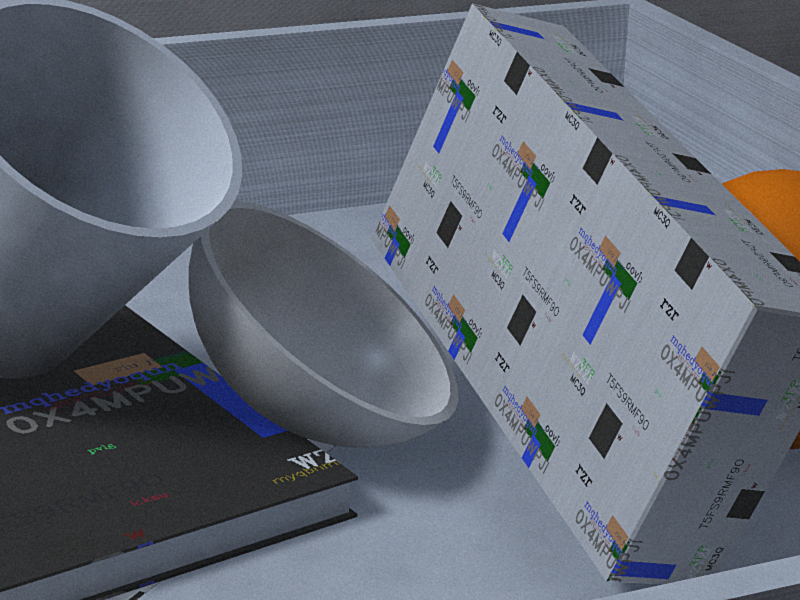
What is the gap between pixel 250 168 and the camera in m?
0.72

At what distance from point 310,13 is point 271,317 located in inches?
20.34

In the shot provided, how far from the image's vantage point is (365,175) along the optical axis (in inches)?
29.03

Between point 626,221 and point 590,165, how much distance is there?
2.4 cm

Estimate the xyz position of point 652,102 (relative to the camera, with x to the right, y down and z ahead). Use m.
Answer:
(0.100, -0.078, 0.748)

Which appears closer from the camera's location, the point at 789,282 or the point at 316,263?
the point at 789,282

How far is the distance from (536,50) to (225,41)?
7.04 inches

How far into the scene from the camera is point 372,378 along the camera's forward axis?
57.6 centimetres

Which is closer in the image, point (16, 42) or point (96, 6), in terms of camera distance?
point (16, 42)

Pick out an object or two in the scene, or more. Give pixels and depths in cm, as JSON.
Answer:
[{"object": "box", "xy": [599, 298], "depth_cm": 49.2}]

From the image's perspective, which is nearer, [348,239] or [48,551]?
[48,551]

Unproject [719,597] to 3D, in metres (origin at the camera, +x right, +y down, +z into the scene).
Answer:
(0.060, 0.056, 0.354)

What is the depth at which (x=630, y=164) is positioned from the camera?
0.49 meters

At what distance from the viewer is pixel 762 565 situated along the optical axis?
36.5 centimetres

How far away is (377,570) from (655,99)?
1.017 ft

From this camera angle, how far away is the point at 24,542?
480mm

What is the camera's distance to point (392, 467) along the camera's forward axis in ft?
1.79

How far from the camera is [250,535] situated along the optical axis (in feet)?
1.65
